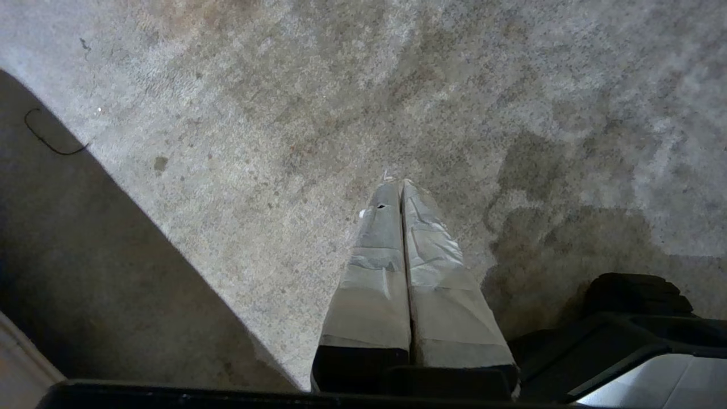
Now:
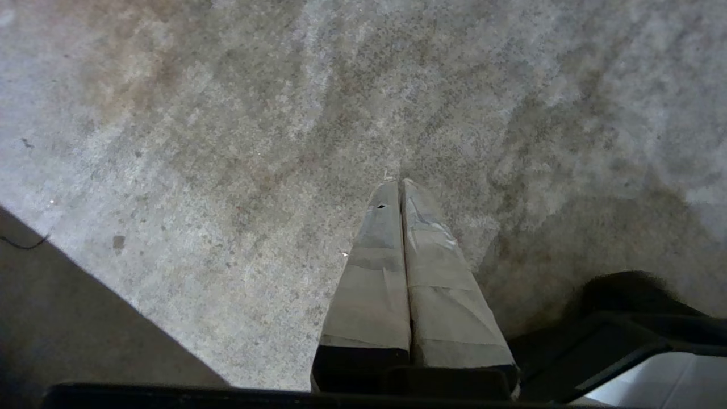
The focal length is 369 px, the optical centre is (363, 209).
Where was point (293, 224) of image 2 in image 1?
[345, 175]
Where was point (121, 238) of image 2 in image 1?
[164, 160]
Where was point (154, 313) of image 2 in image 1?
[184, 243]
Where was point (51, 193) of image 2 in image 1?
[100, 101]
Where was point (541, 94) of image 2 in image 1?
[618, 86]
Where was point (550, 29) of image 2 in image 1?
[641, 21]
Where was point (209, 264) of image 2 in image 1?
[250, 201]
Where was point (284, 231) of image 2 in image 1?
[335, 180]
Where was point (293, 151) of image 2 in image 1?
[359, 100]
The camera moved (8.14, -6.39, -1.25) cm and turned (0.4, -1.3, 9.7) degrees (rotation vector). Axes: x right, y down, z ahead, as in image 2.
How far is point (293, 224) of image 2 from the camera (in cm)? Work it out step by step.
Same point in image 1: (345, 175)
Lens distortion: small
Without the rotation = (345, 175) rotated by (-0.4, 1.3, -9.7) degrees = (348, 180)
Parallax in x = 348 - 293 = 55 px
Pixels from centre = 348 - 363 = -15 px
Depth = (focal length * move right - pixels from centre * move ahead) / parallax = (369 * 8.14 - (-15) * (-1.25)) / 55 = (3003.66 - 18.75) / 55 = 2984.91 / 55 = 54.3 cm
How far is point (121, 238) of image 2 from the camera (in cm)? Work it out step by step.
Same point in image 1: (164, 160)
Lens distortion: small
Without the rotation = (164, 160) rotated by (-0.4, 1.3, -9.7) degrees = (170, 196)
Parallax in x = 170 - 121 = 49 px
Pixels from centre = 170 - 363 = -193 px
Depth = (focal length * move right - pixels from centre * move ahead) / parallax = (369 * 8.14 - (-193) * (-1.25)) / 49 = (3003.66 - 241.25) / 49 = 2762.41 / 49 = 56.4 cm
